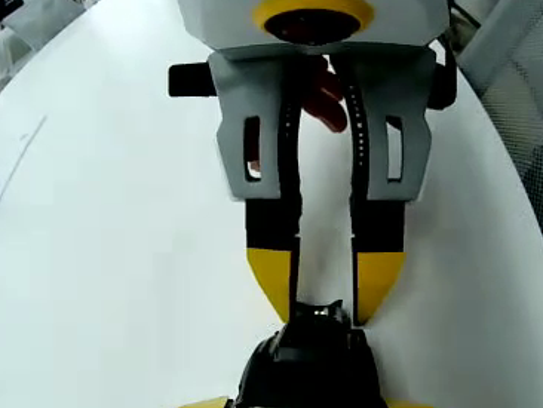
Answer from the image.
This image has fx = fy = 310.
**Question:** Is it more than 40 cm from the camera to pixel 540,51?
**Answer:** No

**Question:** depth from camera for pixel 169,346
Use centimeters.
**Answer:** 17.1 cm

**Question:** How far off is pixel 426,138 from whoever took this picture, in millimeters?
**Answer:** 113 mm

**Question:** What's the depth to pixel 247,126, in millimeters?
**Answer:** 133 mm

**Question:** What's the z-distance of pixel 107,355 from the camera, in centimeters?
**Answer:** 17.5 cm

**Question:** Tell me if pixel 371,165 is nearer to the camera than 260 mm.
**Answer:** Yes

